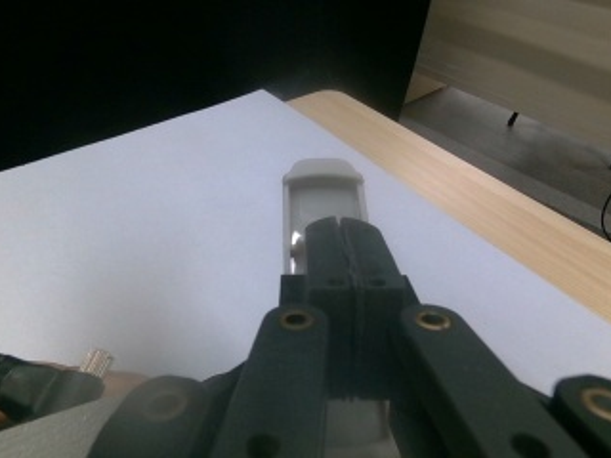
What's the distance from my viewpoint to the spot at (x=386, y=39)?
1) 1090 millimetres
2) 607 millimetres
1
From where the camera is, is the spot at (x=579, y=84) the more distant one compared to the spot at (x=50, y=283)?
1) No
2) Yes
2
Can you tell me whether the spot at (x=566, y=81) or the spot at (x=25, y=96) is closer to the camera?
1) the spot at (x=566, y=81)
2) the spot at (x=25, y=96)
2
